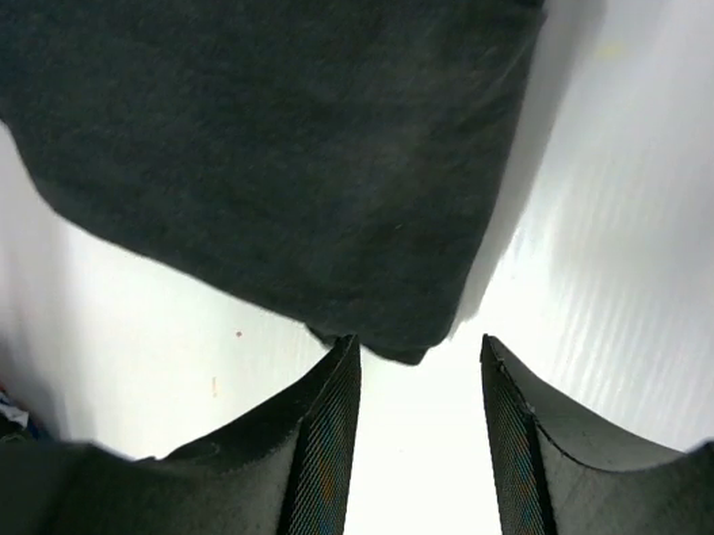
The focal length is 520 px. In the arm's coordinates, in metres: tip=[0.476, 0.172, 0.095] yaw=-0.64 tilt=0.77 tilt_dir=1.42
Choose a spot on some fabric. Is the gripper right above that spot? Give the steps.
Fabric: at (293, 125)
Spot straight below the gripper: (499, 285)
Offset right in the image ~ -0.084 m
Offset up in the image ~ 0.067 m
Image right, in the arm's axes = (cos(yaw), sin(yaw)) = (cos(-0.64), sin(-0.64)) = (0.802, -0.597)
Image up, in the arm's axes = (-sin(yaw), cos(yaw)) = (0.597, 0.802)
Move = offset right * image right + offset up * image up = -0.084 * (0.802, -0.597) + 0.067 * (0.597, 0.802) = (-0.027, 0.104) m
Goal = tip + move = (0.476, 0.172) + (-0.027, 0.104) = (0.449, 0.276) m
Distance to move = sqrt((-0.027)**2 + 0.104**2) = 0.107 m
Lined up (within 0.02 m)? 0.107 >= 0.02, so no
